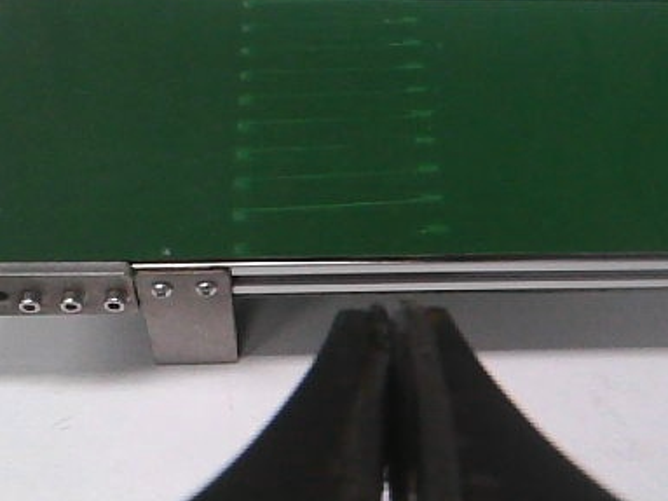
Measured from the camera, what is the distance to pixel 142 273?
0.311 m

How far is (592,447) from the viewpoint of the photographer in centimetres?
34.9

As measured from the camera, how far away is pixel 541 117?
0.355 meters

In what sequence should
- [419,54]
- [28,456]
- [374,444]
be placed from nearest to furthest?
[374,444], [28,456], [419,54]

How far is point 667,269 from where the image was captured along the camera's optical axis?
1.050 feet

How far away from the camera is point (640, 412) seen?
0.358m

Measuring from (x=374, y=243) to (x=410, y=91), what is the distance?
0.268 feet

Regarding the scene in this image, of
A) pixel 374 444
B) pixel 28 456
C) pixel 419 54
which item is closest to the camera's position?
pixel 374 444

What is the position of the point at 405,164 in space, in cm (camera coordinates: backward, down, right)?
(-33.9, -3.4, 2.9)

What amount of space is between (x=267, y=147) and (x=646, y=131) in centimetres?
15.9

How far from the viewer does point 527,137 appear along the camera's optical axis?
349 mm

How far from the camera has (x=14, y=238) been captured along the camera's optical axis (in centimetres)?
31.5

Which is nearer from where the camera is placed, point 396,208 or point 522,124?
point 396,208

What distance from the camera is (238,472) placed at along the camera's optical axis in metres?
0.080

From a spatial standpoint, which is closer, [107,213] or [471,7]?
[107,213]

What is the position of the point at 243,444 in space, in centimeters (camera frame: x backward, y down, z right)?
(-35.1, 7.6, -3.5)

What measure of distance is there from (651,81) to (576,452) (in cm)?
16.4

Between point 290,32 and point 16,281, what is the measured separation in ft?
0.521

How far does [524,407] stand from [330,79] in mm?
161

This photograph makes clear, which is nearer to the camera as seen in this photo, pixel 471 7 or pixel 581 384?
pixel 581 384

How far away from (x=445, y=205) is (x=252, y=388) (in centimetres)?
11.1

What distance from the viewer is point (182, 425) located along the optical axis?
353mm

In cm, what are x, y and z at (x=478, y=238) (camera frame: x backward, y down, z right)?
(-31.9, -0.4, 5.4)
